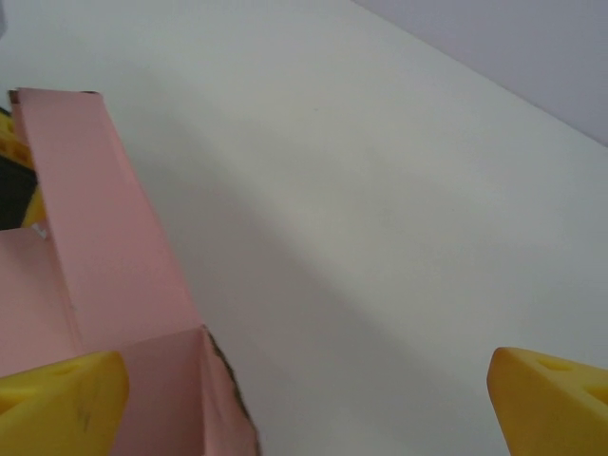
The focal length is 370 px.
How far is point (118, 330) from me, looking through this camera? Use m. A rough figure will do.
0.12 metres from the camera.
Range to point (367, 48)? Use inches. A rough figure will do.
Approximately 18 inches.
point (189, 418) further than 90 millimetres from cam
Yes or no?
yes
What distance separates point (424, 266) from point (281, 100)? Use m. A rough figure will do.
About 0.23 metres apart.
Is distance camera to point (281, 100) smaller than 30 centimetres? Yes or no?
no
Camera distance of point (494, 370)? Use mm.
I'd estimate 93 millimetres.
